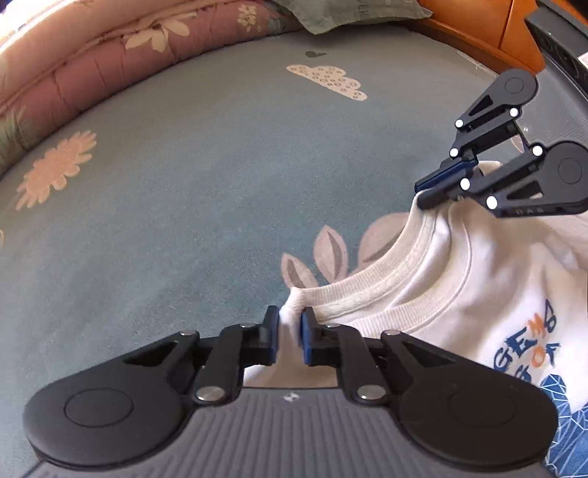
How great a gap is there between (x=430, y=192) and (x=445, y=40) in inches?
27.12

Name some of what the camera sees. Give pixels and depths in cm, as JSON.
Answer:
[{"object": "ribbed collar", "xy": [386, 287], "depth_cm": 16.9}, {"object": "white T-shirt", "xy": [477, 294], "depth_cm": 16.6}, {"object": "dotted cloud", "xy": [326, 81], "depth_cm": 32.4}]

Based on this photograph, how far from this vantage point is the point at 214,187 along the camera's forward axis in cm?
22.4

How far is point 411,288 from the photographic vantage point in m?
0.168

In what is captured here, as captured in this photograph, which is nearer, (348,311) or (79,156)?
(348,311)

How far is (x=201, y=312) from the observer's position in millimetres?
171

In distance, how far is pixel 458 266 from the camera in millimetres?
181

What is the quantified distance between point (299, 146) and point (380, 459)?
0.251 metres

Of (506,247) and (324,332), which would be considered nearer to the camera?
(324,332)

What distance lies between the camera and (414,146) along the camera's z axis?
0.256 metres

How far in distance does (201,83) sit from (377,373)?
1.337ft

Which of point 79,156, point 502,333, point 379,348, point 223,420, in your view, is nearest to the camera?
point 223,420

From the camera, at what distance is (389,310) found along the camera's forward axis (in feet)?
0.534

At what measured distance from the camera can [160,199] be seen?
21.9 centimetres

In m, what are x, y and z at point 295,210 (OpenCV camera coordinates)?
(0.003, -0.030, 0.211)

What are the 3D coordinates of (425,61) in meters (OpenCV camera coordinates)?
(0.268, -0.375, 0.406)

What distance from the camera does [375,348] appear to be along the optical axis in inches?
3.58

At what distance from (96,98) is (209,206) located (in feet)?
1.177
